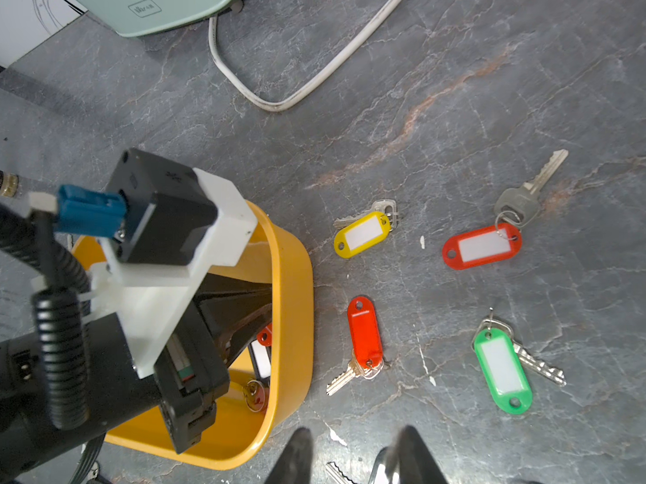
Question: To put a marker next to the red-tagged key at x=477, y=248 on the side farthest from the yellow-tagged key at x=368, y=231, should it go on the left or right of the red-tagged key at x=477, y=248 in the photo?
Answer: right

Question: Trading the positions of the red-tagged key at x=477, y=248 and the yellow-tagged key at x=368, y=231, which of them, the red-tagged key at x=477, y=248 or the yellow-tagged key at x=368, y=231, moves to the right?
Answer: the yellow-tagged key

